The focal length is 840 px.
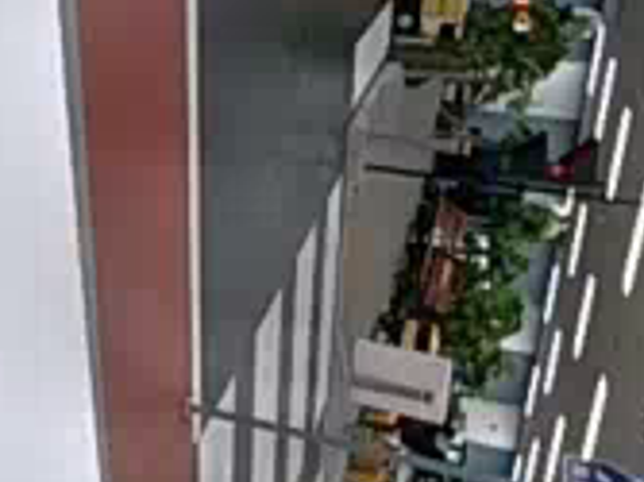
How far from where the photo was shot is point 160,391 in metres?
3.357

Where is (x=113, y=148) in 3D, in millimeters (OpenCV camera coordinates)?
(-659, -291, 2560)

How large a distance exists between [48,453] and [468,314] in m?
10.734

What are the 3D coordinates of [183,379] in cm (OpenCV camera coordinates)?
(-61.4, 60.5, 363.4)

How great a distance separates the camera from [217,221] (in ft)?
12.335

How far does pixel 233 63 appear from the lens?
3671 millimetres

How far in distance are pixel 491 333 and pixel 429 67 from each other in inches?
155.59

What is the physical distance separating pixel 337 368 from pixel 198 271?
4312 mm

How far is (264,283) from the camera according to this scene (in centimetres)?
479.9

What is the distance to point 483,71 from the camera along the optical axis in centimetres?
878.9

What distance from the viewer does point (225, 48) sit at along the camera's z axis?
3520 millimetres

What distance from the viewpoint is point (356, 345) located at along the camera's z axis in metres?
8.199

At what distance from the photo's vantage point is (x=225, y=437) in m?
4.422

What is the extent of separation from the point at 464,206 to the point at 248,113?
10.470m

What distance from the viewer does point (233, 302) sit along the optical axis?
4250mm

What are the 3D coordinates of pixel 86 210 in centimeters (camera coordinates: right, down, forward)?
(-70.1, -9.1, 241.1)
